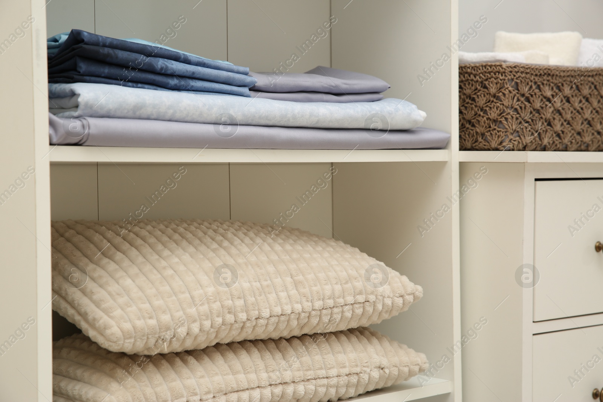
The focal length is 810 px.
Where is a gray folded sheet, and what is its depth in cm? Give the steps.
Pixel: (232, 134)
Opposite edges: (51, 131), (446, 140)
Size in the image = √((446 - 51)² + (140 - 131)²) = 395 px
True size ≈ 44.9 cm
Distance = focal length · true size / size in the image = 810 · 44.9 / 395 = 92.1 cm
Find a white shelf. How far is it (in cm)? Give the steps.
Pixel: (234, 154)
Opposite edges: (48, 154), (446, 157)
Size in the image = √((446 - 48)² + (157 - 154)²) = 398 px
True size ≈ 44.9 cm
Distance = focal length · true size / size in the image = 810 · 44.9 / 398 = 91.4 cm
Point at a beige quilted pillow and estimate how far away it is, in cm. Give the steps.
Pixel: (215, 283)
Opposite edges: (55, 280), (420, 289)
Size in the image = √((420 - 55)² + (289 - 280)²) = 365 px
True size ≈ 42.4 cm
Distance = focal length · true size / size in the image = 810 · 42.4 / 365 = 94.1 cm
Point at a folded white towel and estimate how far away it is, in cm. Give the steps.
Pixel: (504, 57)
Opposite edges: (458, 57), (547, 57)
Size in the image = 547 - 458 = 89 px
True size ≈ 12.4 cm
Distance = focal length · true size / size in the image = 810 · 12.4 / 89 = 112.9 cm
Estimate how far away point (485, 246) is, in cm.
112.2
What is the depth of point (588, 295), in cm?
112.4
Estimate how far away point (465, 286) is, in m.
1.15
